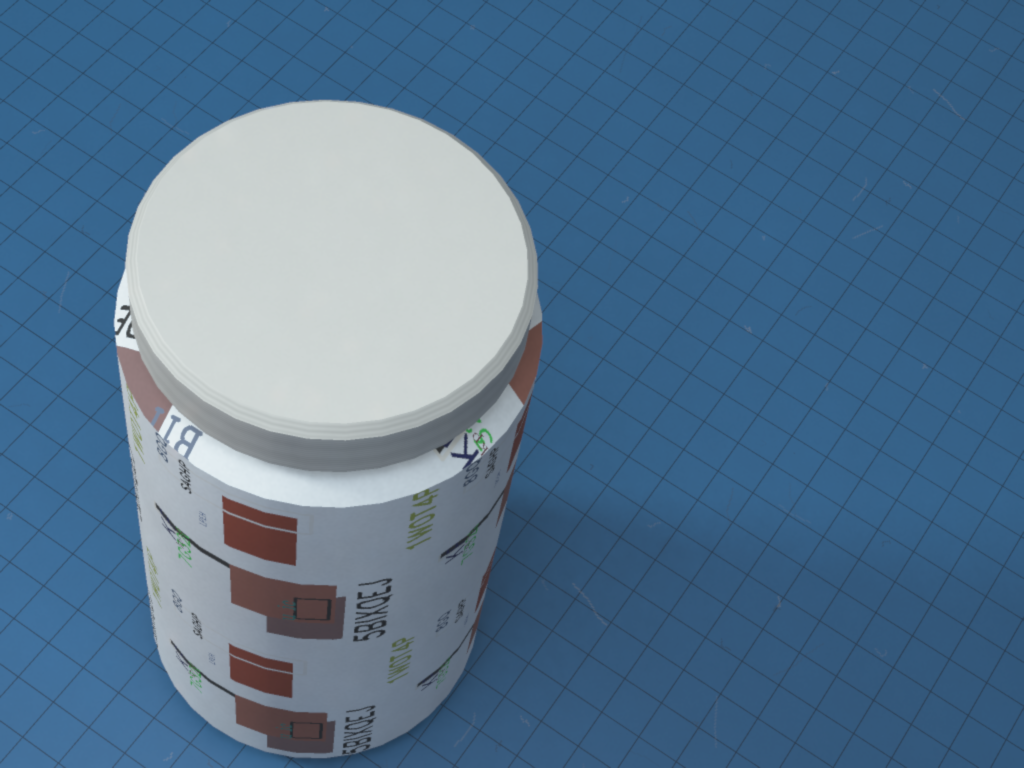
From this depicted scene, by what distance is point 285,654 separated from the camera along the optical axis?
376 mm

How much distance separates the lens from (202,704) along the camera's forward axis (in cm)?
42.1

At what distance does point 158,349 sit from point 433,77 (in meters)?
0.24

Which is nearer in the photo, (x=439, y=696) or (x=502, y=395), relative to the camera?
(x=502, y=395)

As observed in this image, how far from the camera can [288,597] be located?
1.157 feet

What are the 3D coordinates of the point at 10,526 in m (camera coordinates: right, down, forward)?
(-0.120, 0.034, 0.454)

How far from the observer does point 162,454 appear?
330mm

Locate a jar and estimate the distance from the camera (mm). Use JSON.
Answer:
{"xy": [324, 415], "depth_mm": 306}

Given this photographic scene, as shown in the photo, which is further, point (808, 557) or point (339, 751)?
point (808, 557)

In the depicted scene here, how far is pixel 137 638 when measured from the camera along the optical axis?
0.44 m

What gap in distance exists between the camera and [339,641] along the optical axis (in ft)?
1.22

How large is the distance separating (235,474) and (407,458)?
2.9 cm

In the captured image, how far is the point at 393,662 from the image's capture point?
0.39 m

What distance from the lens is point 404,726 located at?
1.403 ft

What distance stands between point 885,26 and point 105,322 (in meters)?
0.25

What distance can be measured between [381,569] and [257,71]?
22.9 cm

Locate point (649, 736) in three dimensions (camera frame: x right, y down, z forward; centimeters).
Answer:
(3.2, 8.3, 44.4)

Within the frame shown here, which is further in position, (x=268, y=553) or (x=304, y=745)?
(x=304, y=745)
